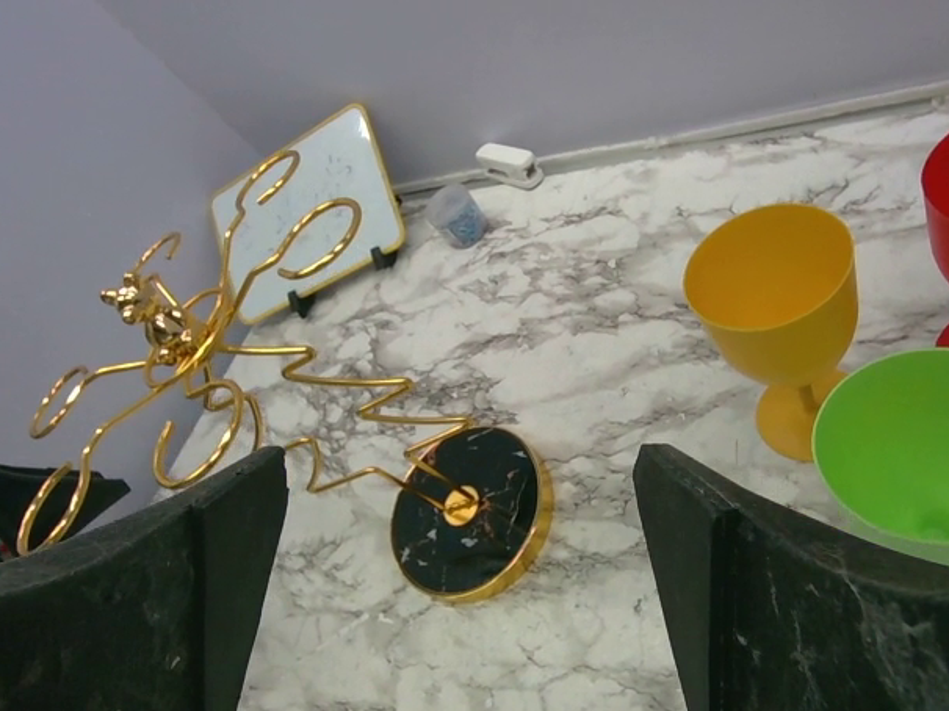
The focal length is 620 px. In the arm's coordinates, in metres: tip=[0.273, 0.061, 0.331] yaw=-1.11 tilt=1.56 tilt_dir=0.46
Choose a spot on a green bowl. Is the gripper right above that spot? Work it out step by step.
Green bowl: pixel (902, 426)
Where the gripper would land: (747, 694)
Gap right in the picture ≈ 0.118 m
Gap up in the picture ≈ 0.075 m
Picture right, in the arm's axes = (cos(yaw), sin(yaw)) = (cos(-1.11), sin(-1.11)) = (0.445, -0.896)
Picture up, in the arm's axes = (-sin(yaw), cos(yaw)) = (0.896, 0.445)
Move = gap right · picture right + gap up · picture up = 0.118 · (0.445, -0.896) + 0.075 · (0.896, 0.445) = (0.120, -0.072) m
New position = tip + move = (0.273, 0.061) + (0.120, -0.072) = (0.393, -0.011) m
Distance to move = √(0.120² + (-0.072)²) = 0.140 m
Lined up (within 0.02 m)? 0.140 ≥ 0.02, so no
